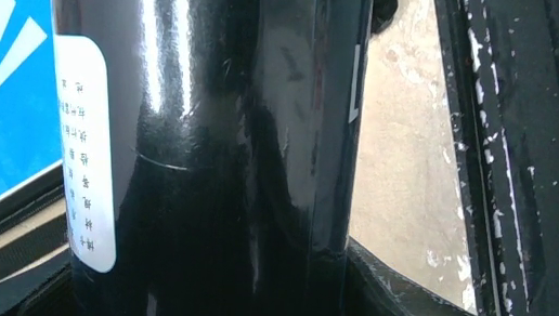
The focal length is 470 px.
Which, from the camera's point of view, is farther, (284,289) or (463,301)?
(463,301)

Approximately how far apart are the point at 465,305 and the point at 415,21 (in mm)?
158

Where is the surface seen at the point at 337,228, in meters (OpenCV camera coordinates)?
(0.011, 0.014, 0.094)

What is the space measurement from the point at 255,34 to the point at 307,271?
4.5 centimetres

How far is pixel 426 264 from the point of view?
0.244 m

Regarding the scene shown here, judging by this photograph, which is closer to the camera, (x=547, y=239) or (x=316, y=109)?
(x=316, y=109)

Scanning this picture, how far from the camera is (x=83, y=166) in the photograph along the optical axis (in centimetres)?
8.2

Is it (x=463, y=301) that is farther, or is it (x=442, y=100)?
(x=442, y=100)

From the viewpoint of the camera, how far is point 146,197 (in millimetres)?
78

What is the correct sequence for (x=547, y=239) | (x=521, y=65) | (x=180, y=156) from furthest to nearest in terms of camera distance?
1. (x=521, y=65)
2. (x=547, y=239)
3. (x=180, y=156)

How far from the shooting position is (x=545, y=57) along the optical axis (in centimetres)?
25.4

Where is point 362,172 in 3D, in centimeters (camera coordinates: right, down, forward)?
(4.5, 0.8, 26.0)

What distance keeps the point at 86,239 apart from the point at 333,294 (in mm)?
52

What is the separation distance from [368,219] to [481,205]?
57mm

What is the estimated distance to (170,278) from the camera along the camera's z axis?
0.265 feet

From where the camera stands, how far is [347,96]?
3.36 inches

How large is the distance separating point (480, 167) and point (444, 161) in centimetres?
1.8

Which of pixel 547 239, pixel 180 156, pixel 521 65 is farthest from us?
pixel 521 65

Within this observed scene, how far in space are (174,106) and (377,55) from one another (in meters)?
0.219

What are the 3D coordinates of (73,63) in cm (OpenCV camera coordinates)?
(-3.5, -1.6, 7.8)

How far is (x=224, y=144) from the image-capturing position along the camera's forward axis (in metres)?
0.075

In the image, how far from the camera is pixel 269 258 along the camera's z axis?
83mm

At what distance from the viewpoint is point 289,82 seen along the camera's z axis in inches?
3.00
